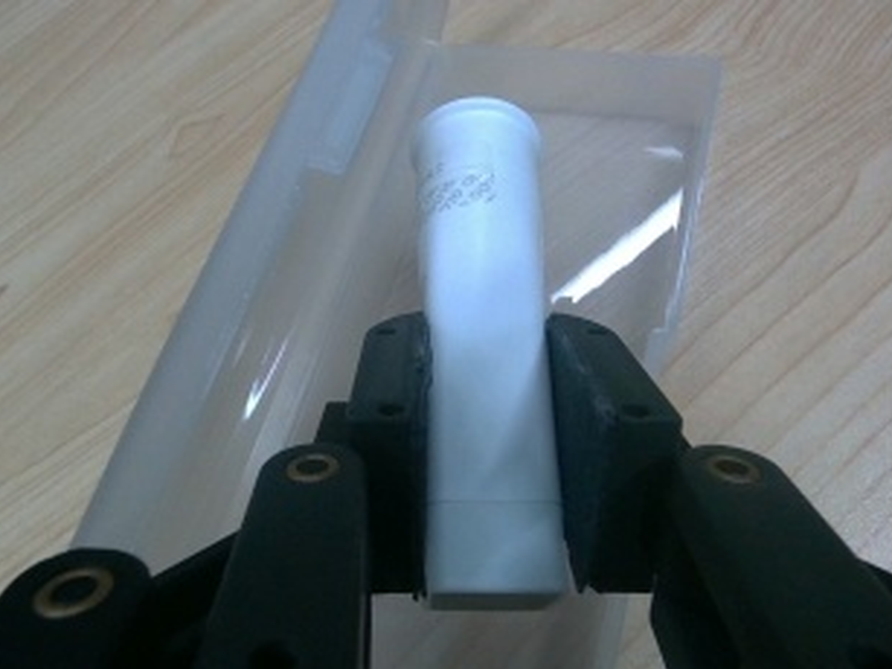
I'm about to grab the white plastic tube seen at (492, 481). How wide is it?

0.7 in

